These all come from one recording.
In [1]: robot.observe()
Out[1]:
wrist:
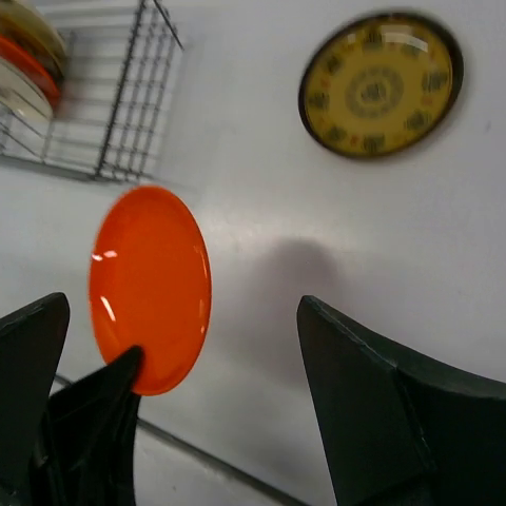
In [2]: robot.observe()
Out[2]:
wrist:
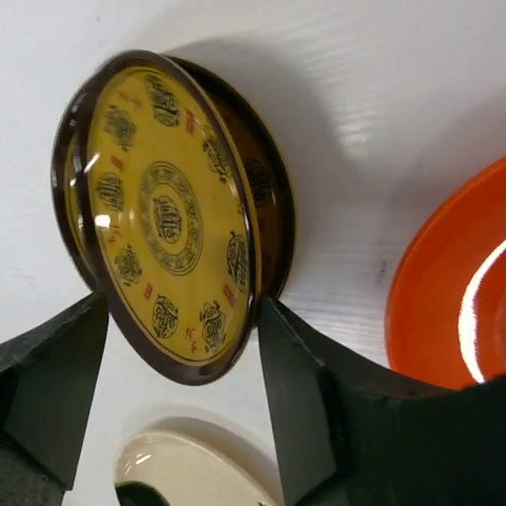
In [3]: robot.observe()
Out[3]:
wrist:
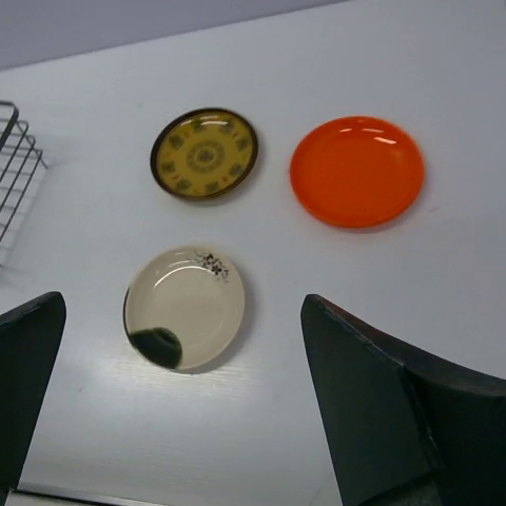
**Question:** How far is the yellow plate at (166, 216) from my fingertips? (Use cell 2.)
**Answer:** About 68 millimeters.

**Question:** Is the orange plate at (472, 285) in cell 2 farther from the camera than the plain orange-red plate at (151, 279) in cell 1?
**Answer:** No.

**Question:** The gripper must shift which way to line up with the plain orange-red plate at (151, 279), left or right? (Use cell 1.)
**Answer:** Left.

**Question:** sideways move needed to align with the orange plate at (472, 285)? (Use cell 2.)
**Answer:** 109 millimeters to the right.

